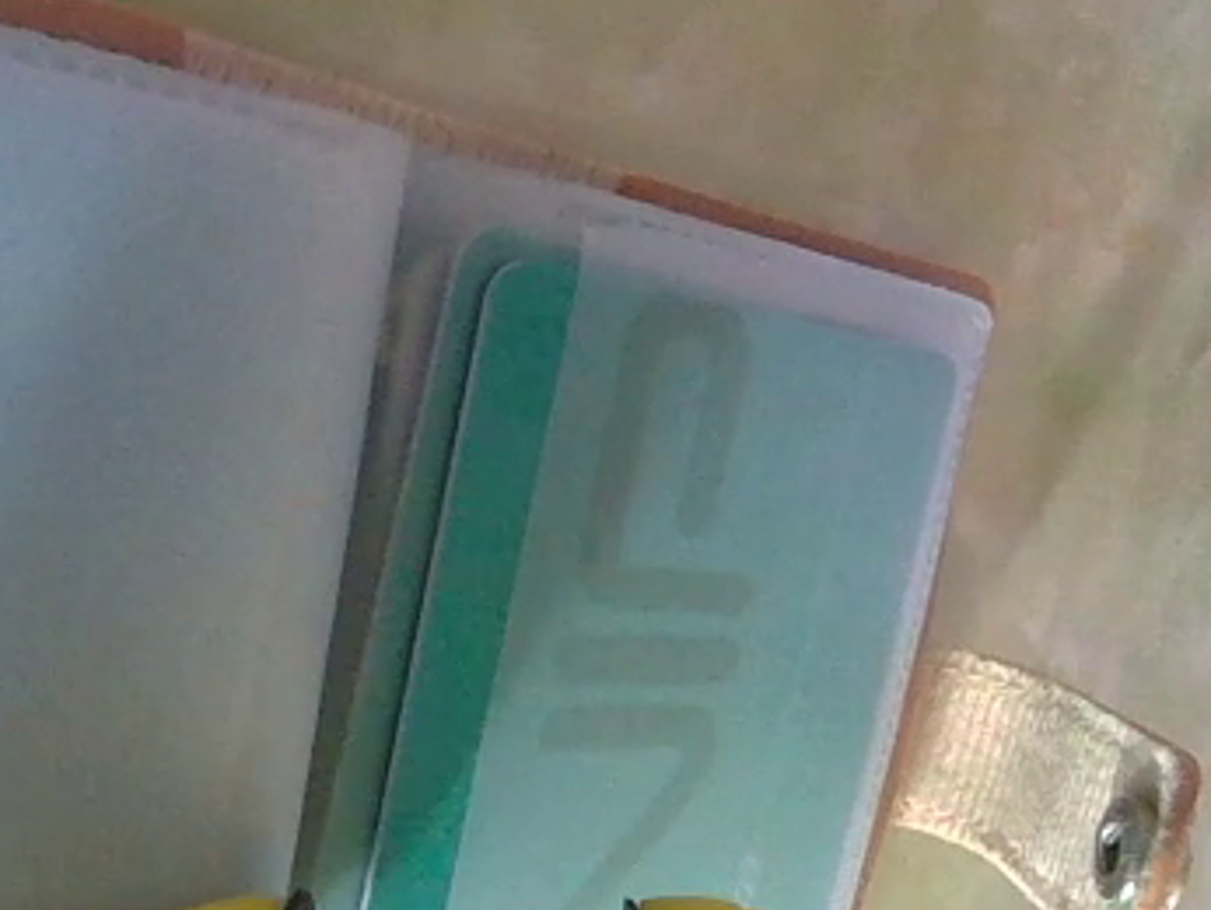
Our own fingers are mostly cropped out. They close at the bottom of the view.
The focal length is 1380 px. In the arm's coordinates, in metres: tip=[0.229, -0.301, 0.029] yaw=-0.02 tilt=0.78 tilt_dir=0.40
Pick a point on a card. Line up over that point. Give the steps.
Card: pixel (701, 561)
Spot straight below the gripper: (411, 847)
Error right in the image ≈ 0.030 m
Error up in the image ≈ 0.016 m
Image right, in the arm's axes = (cos(yaw), sin(yaw)) = (cos(-0.02), sin(-0.02)) = (1.000, -0.020)
Image up, in the arm's axes = (-sin(yaw), cos(yaw)) = (0.020, 1.000)
Move = error right × image right + error up × image up = 0.030 × (1.000, -0.020) + 0.016 × (0.020, 1.000) = (0.030, 0.015) m
New position = tip + move = (0.229, -0.301) + (0.030, 0.015) = (0.259, -0.286) m
Length of the move = √(0.030² + 0.015²) = 0.034 m
Already lined up (within 0.02 m)? 0.034 ≥ 0.02, so no
